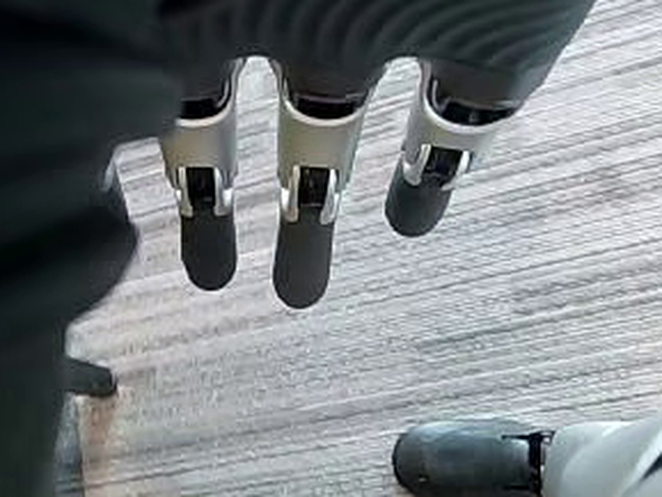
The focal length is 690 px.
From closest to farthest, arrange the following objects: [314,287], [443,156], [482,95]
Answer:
[482,95], [443,156], [314,287]

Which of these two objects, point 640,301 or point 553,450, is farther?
point 640,301

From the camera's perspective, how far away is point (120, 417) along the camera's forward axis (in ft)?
1.94

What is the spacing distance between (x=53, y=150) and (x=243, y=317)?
1.819ft

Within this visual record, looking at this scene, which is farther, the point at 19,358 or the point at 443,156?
the point at 443,156

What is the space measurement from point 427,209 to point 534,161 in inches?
16.64

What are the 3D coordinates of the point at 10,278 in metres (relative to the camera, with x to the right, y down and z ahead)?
(-0.023, 0.002, 0.047)

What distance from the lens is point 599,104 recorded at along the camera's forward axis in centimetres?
58.2

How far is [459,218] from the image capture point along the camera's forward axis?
579mm

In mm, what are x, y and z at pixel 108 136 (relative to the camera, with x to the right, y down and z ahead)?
(-16, -8, 50)

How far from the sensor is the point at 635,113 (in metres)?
0.57

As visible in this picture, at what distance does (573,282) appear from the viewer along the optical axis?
54.9 cm

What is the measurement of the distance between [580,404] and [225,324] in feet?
0.94

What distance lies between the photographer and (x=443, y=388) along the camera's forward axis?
547mm

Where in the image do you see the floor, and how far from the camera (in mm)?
(637,72), 583 mm

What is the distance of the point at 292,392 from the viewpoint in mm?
568

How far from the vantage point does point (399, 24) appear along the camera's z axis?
0.08 metres

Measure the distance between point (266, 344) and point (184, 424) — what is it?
101mm
